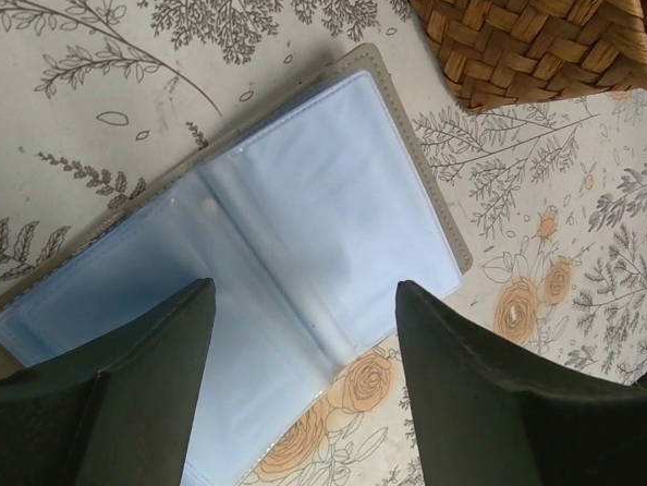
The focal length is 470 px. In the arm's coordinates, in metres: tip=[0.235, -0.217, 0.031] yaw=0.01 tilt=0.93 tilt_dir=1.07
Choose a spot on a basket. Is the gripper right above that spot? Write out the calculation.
Basket: pixel (549, 31)
Where the gripper would land: (278, 278)
Offset right in the picture: about 0.079 m
Offset up in the picture: about 0.085 m
Picture right, in the arm's axes = (cos(yaw), sin(yaw)) = (cos(0.01), sin(0.01)) = (1.000, 0.010)
Picture up, in the arm's axes = (-sin(yaw), cos(yaw)) = (-0.010, 1.000)
Move = offset right * picture right + offset up * picture up = 0.079 * (1.000, 0.010) + 0.085 * (-0.010, 1.000) = (0.078, 0.086) m
New position = tip + move = (0.235, -0.217) + (0.078, 0.086) = (0.313, -0.131) m
Distance to move = sqrt(0.078^2 + 0.086^2) = 0.116 m
Lined up (within 0.02 m)? 0.116 >= 0.02, so no
